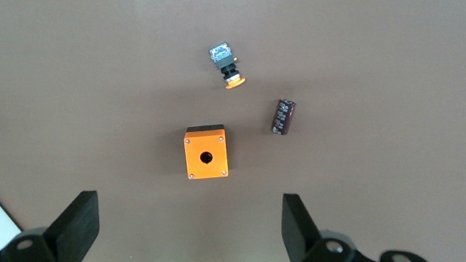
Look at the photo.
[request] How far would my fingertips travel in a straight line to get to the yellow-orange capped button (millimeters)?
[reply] 403 mm.
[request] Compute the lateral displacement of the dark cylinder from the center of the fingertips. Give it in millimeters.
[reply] Right: 139 mm.
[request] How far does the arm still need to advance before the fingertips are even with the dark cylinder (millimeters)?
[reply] 406 mm.
